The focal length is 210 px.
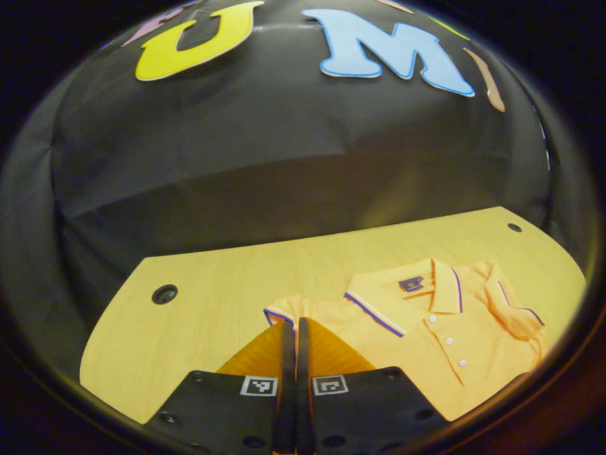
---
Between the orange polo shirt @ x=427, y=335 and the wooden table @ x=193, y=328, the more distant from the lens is the wooden table.
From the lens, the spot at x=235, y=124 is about 31 centimetres away.
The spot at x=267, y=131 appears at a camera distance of 32 centimetres.
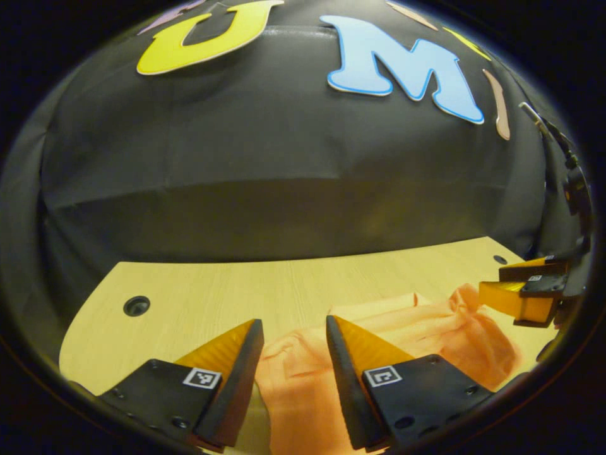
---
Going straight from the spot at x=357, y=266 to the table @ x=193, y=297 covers 31 centimetres.
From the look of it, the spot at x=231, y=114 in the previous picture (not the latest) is 30 centimetres from the camera.
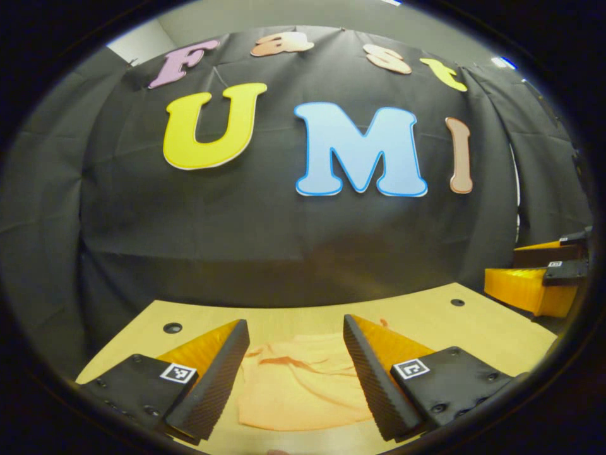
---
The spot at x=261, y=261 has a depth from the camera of 53 centimetres.
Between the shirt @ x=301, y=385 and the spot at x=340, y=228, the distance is 44 centimetres.
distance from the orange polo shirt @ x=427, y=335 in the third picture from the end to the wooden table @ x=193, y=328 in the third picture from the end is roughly 30 centimetres
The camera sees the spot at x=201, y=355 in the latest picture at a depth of 8 centimetres.
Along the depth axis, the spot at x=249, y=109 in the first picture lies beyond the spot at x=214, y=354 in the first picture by 12 centimetres.
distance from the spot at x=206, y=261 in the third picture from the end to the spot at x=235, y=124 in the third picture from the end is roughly 30 centimetres
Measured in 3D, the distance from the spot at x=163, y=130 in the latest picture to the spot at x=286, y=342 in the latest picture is 81 centimetres.
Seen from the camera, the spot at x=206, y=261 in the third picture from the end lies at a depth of 36 centimetres.
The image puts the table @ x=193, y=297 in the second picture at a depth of 28 centimetres.
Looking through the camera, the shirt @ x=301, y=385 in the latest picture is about 26 centimetres away.
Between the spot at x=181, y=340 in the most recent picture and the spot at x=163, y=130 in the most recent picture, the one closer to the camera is the spot at x=181, y=340 in the most recent picture.
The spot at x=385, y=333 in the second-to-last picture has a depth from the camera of 22 centimetres.
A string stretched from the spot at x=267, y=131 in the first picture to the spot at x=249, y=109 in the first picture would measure 6 centimetres.
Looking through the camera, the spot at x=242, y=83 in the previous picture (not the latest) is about 24 centimetres away.
